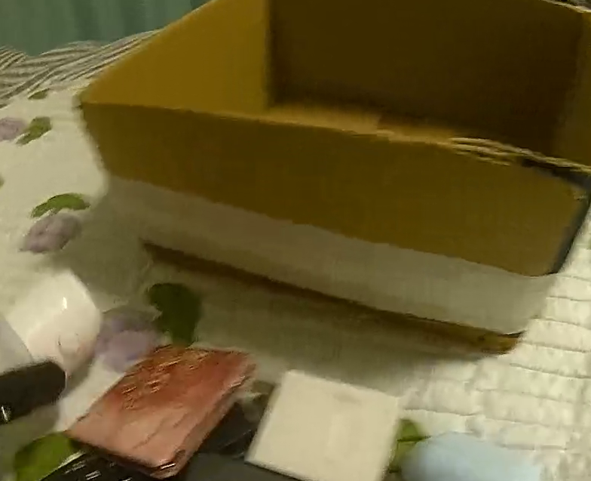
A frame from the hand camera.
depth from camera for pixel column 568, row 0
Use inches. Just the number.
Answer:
54.0
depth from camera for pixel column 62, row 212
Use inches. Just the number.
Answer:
12.1
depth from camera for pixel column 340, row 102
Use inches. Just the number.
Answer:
13.6
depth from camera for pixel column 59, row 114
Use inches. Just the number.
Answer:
16.8
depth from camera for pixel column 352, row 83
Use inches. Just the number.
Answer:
13.0
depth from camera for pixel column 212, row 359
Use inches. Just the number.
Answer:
7.9
